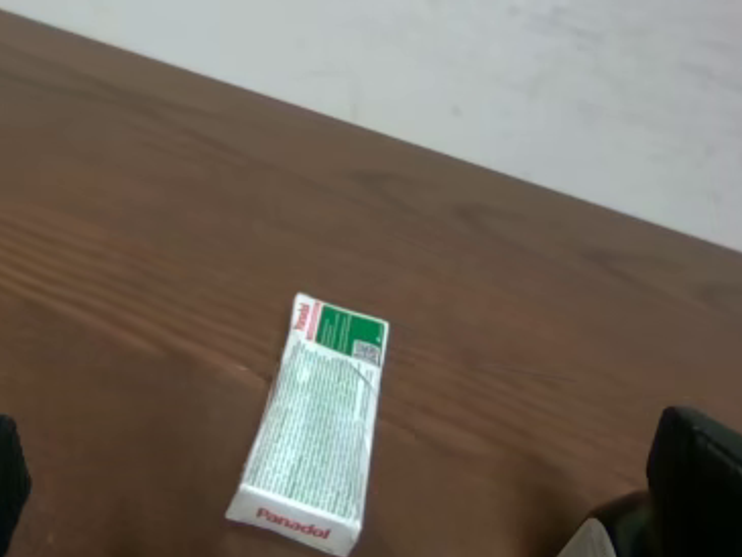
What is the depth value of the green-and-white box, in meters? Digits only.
0.250
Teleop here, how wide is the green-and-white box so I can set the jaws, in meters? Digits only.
0.045
